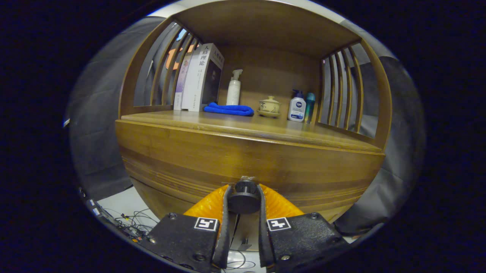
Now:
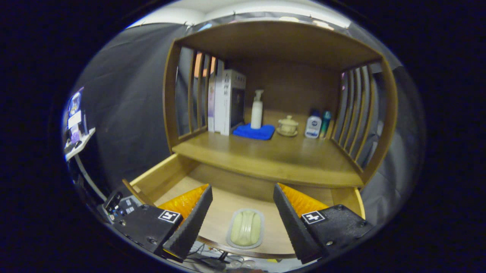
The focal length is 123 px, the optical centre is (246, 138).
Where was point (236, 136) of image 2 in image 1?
[208, 113]
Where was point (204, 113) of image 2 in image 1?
[170, 93]
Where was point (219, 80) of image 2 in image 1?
[196, 53]
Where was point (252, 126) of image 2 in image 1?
[228, 104]
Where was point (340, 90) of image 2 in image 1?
[322, 75]
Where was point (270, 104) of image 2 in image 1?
[248, 86]
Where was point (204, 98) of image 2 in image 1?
[176, 73]
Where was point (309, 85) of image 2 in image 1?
[290, 69]
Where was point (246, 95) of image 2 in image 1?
[222, 76]
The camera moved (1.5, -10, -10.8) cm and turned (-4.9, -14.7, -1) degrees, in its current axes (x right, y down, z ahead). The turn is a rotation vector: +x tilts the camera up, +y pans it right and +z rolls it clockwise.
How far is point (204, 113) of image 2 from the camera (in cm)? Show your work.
Same point in image 1: (170, 93)
Lens distortion: too large to triangulate
Depth ≈ 45.6 cm
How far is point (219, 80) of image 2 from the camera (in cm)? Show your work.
Same point in image 1: (196, 53)
Lens distortion: too large to triangulate
Depth ≈ 37.9 cm
